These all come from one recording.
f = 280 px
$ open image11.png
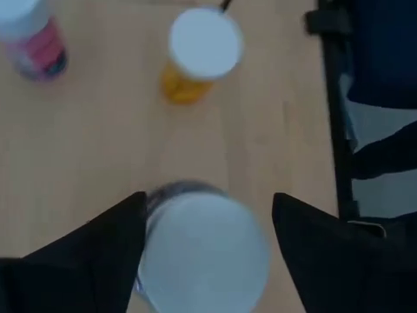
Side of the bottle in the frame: left.
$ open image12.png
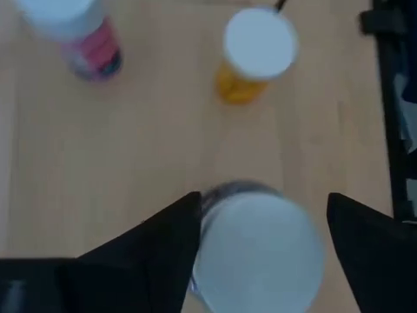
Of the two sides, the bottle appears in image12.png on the left.
